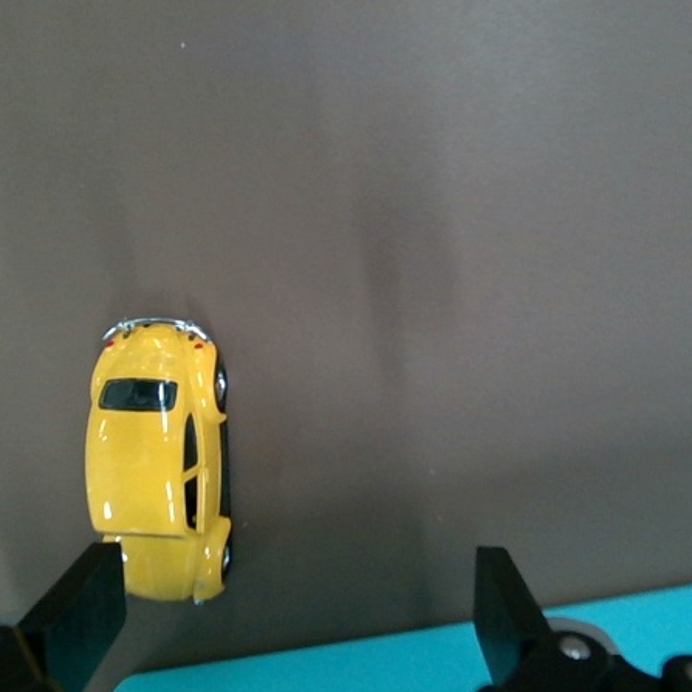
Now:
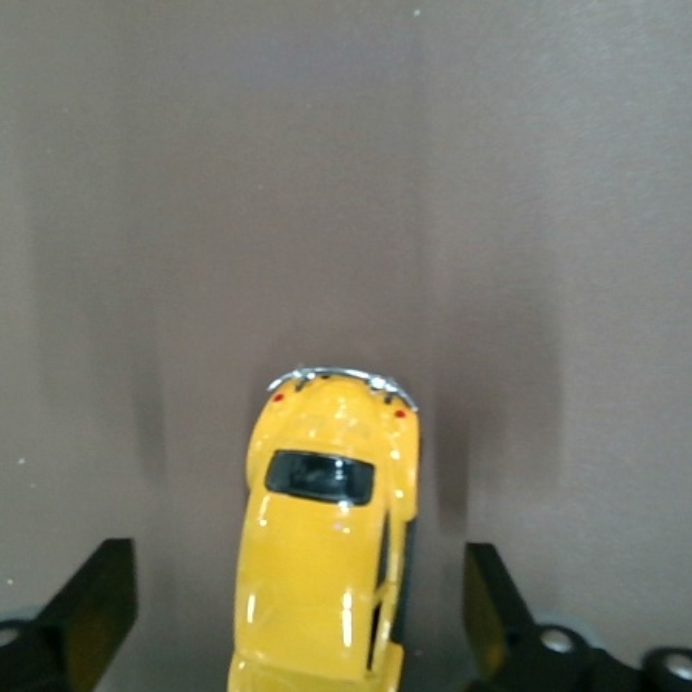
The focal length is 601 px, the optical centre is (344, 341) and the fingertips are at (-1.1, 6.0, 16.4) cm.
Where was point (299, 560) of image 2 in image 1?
[127, 453]
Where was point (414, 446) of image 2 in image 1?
[211, 367]
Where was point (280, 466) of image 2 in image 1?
[110, 391]
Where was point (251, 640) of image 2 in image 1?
[99, 514]
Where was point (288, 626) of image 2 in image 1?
[125, 500]
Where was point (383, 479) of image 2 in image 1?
[184, 392]
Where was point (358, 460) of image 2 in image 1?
[165, 381]
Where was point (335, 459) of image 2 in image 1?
[149, 382]
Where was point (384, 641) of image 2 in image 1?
[204, 510]
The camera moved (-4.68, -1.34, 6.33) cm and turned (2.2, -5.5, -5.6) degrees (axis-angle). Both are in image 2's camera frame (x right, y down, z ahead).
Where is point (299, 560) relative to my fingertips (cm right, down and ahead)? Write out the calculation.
In image 1: (127, 453)
Lens distortion: small
Corrected for the turn = (127, 453) rotated by (-2.2, 5.5, 5.6) degrees = (178, 455)
Shift in x = 178 − 299 = -121 px
Pixels from centre = 178 − 344 = -166 px
Depth = (focal length × move right − pixels from centre × move ahead) / shift = (601 × (-4.68) − (-166) × 6.33) / (-121) = (-2812.68 − (-1050.78)) / (-121) = -1761.9 / (-121) = 14.6 cm
Right of the camera = (x − centre x) × depth / focal length = (299 − 344) × 14.6 / 601 = -1.1 cm
Down from the camera = (y − centre y) × depth / focal length = (560 − 341) × 14.6 / 601 = 5.3 cm
From the fingertips = (right, down, depth) − fingertips = (-1.1, 5.3, 14.6) − (-1.1, 6.0, 16.4) = (0.0, -0.7, -1.8) cm
Between the fingers? yes
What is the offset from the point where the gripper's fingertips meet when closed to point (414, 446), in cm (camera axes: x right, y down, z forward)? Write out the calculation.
In image 1: (211, 367)
Lens distortion: small
Corrected for the turn = (211, 367) rotated by (-2.2, 5.5, 5.6) degrees = (267, 379)
Shift in x = 267 − 414 = -147 px
Pixels from centre = 267 − 344 = -77 px
Depth = (focal length × move right − pixels from centre × move ahead) / shift = (601 × (-4.68) − (-77) × 6.33) / (-147) = (-2812.68 − (-487.41)) / (-147) = -2325.27 / (-147) = 15.8 cm
Right of the camera = (x − centre x) × depth / focal length = (414 − 344) × 15.8 / 601 = 1.8 cm
Down from the camera = (y − centre y) × depth / focal length = (446 − 341) × 15.8 / 601 = 2.8 cm
From the fingertips = (right, down, depth) − fingertips = (1.8, 2.8, 15.8) − (-1.1, 6.0, 16.4) = (2.9, -3.2, -0.6) cm
Between the fingers? no
